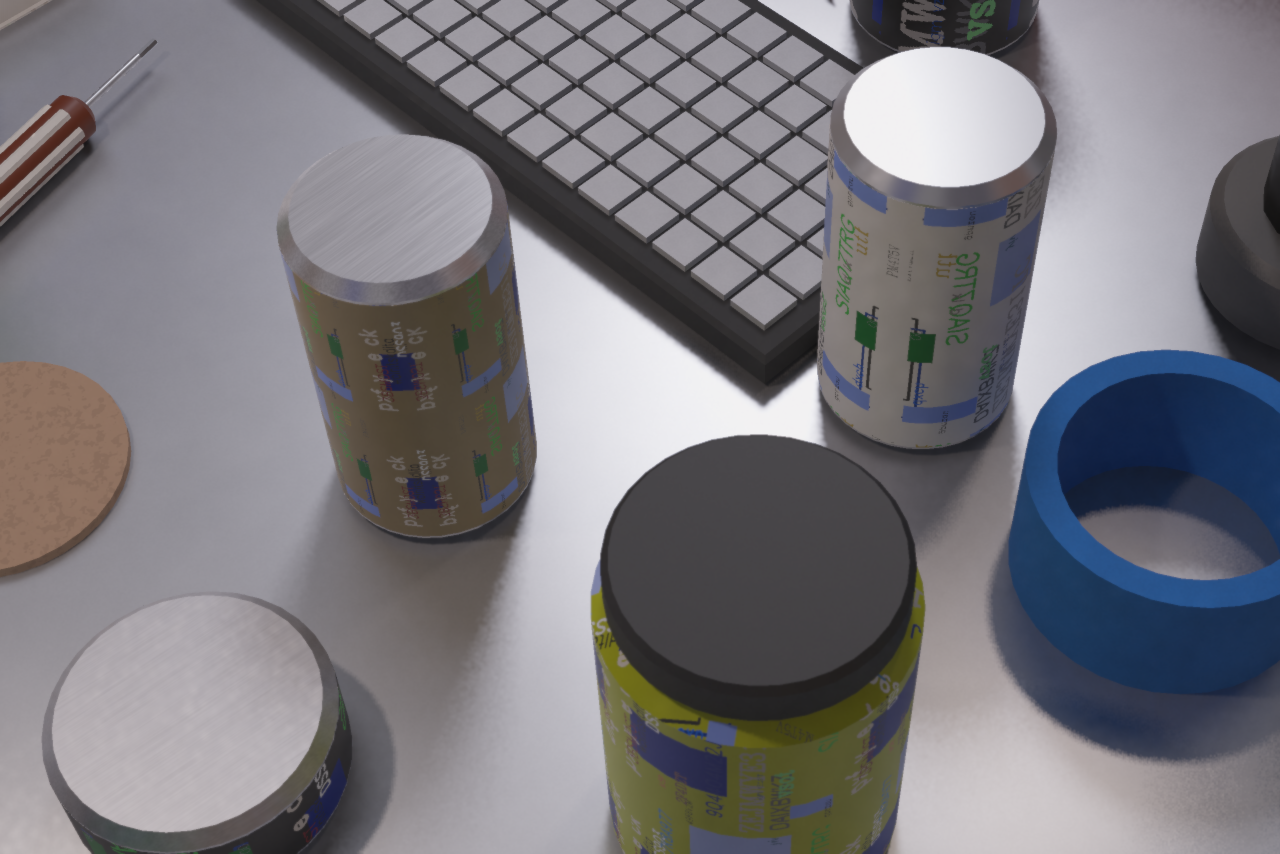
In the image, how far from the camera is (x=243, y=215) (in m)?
0.750

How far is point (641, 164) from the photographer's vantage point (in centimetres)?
73.5

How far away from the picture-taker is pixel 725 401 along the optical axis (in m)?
0.689

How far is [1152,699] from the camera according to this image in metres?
0.614

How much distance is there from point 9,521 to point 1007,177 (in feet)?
1.101

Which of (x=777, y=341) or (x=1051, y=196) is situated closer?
(x=777, y=341)

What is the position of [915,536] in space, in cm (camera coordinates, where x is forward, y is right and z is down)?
(65.3, 8.8, 3.5)

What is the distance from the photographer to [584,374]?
69.9 centimetres

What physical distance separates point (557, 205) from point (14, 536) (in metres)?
0.218

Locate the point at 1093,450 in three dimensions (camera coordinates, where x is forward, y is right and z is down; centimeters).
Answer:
(65.2, 14.5, 0.7)

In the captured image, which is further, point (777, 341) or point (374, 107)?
point (374, 107)

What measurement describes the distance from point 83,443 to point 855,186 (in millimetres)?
275

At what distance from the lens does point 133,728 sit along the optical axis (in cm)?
58.0

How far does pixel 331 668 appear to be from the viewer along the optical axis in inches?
23.39

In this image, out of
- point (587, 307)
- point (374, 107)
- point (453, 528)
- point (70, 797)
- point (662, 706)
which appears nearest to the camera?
point (662, 706)

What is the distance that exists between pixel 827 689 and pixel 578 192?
0.984ft

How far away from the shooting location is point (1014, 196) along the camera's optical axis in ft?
1.913
